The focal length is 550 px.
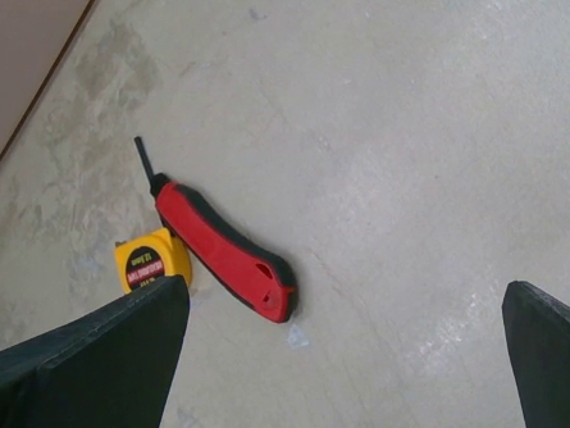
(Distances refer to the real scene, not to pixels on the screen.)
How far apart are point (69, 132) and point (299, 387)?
301mm

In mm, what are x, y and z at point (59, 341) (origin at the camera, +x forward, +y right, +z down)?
(104, -38, 22)

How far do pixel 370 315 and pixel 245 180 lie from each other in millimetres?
136

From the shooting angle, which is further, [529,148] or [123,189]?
[123,189]

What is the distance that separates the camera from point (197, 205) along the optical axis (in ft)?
1.388

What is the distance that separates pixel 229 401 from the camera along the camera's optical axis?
1.400 feet

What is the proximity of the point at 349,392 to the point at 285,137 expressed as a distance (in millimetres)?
181

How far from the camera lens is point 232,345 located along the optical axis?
424mm

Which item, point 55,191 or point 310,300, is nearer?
point 310,300

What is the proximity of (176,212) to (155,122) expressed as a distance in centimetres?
8.3

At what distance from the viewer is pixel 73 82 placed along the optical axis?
512mm

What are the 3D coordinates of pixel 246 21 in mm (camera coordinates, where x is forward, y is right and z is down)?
(414, -27, -143)

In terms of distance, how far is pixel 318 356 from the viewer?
15.19 inches

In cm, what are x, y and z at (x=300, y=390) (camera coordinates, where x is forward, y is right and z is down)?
(39.4, 1.2, 12.3)

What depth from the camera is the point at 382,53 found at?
35.6cm

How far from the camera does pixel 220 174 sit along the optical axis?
428 millimetres

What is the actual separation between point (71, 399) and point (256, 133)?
0.326m

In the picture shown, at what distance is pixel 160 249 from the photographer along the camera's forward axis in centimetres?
43.2

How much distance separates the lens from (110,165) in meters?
0.489

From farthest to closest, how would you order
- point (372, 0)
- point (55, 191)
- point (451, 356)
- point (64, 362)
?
point (55, 191), point (372, 0), point (451, 356), point (64, 362)

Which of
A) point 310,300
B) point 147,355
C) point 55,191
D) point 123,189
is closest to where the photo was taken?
point 147,355

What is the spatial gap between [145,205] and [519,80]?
304 millimetres

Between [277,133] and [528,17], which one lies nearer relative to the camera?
[528,17]
